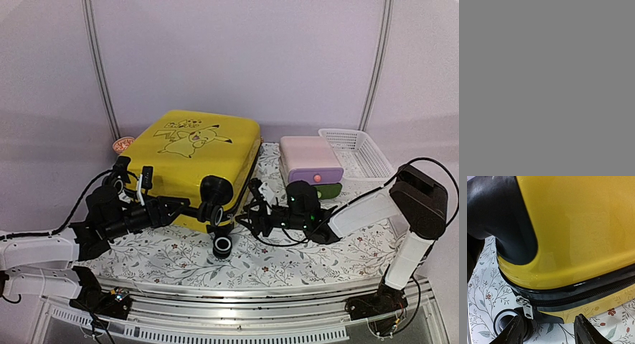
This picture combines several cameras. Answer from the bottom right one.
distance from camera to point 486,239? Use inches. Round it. 19 inches
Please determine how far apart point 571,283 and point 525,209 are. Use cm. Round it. 6 centimetres
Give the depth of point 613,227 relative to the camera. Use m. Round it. 0.06 metres
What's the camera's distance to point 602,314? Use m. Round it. 0.19 metres
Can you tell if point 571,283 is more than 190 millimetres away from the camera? No
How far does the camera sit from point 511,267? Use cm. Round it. 8 centimetres
